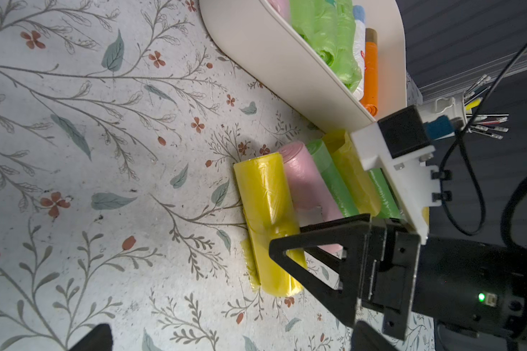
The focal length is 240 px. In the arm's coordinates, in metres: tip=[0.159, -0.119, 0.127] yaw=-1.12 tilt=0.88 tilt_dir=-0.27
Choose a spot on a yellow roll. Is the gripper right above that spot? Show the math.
Yellow roll: at (270, 206)
Going straight down, the gripper lands at: (136, 287)
Offset right in the image ≈ 0.105 m
Offset up in the image ≈ 0.061 m
Image right, in the arm's axes = (cos(yaw), sin(yaw)) = (cos(-1.12), sin(-1.12)) = (0.436, -0.900)
Image up, in the arm's axes = (-sin(yaw), cos(yaw)) = (0.900, 0.436)
Move = offset right × image right + offset up × image up = 0.105 × (0.436, -0.900) + 0.061 × (0.900, 0.436) = (0.101, -0.068) m
Target = tip + move = (0.159, -0.119) + (0.101, -0.068) = (0.260, -0.187) m
Distance to move = √(0.101² + (-0.068)²) = 0.122 m
Lined up (within 0.02 m)? 0.122 ≥ 0.02, so no
